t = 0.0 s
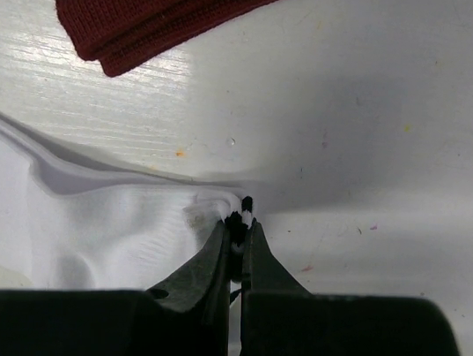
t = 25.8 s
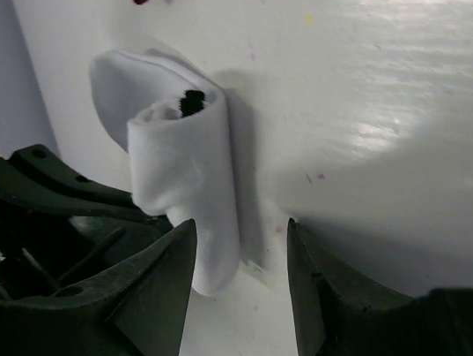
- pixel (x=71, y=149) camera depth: 53.8 centimetres.
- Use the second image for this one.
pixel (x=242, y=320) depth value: 22.2 centimetres.
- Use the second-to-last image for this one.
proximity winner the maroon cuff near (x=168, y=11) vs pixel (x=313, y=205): The maroon cuff near (x=168, y=11).
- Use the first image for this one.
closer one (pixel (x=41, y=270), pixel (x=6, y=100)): Pixel (x=6, y=100).
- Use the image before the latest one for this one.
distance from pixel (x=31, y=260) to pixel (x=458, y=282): 22.9 centimetres.
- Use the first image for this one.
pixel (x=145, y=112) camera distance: 13.0 centimetres.
